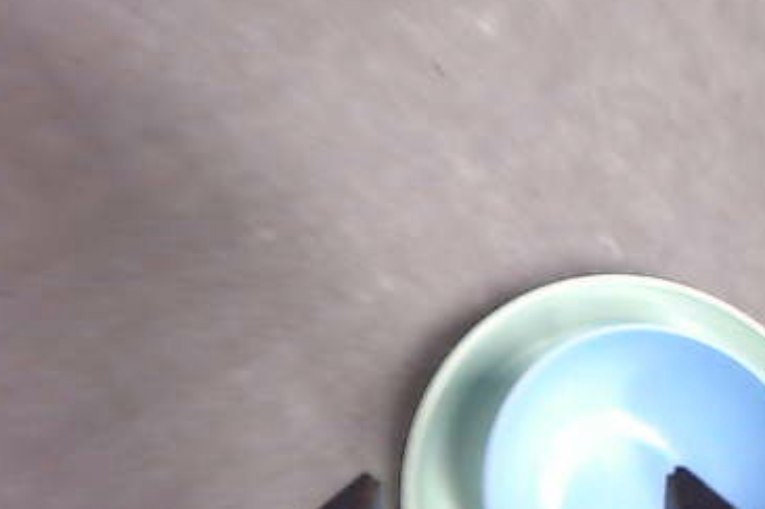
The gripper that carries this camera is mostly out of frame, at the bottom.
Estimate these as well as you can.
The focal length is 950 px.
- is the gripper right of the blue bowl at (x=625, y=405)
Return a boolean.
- false
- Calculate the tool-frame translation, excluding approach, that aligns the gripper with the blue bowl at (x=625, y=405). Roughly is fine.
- right by 4 centimeters / down by 14 centimeters
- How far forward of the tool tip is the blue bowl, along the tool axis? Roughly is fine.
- 28 centimeters
